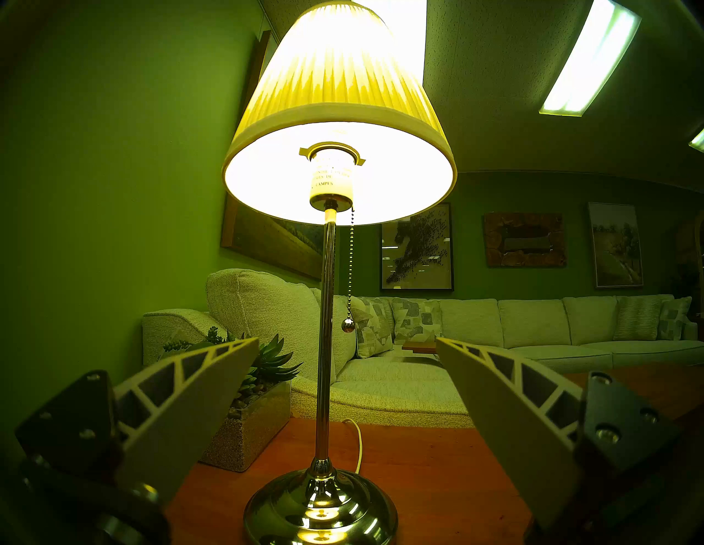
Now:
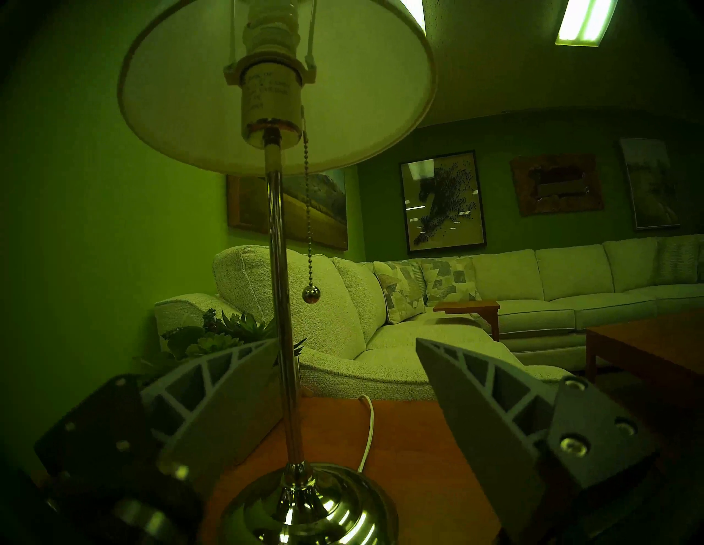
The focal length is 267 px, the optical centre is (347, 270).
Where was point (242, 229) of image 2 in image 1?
[233, 251]
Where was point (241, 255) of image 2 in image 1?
[237, 278]
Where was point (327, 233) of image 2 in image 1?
[308, 263]
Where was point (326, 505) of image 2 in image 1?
[341, 497]
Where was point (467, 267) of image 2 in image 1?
[435, 310]
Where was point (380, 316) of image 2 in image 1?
[351, 349]
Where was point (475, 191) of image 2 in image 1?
[447, 239]
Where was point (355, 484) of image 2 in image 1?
[363, 483]
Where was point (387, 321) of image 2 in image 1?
[356, 355]
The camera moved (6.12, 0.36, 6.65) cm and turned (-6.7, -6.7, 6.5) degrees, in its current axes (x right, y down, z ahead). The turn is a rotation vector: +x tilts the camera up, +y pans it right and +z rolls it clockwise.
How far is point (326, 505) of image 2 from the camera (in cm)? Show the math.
In image 1: (341, 497)
Lens distortion: too large to triangulate
Depth ≈ 17.6 cm
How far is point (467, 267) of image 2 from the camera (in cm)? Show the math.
In image 1: (435, 310)
Lens distortion: small
With the camera's turn undone = (435, 310) rotated by (6.7, 6.7, -6.5) degrees = (473, 267)
Parallax in x = 473 - 467 = 6 px, too small to triangulate
Depth ≈ 220.6 cm
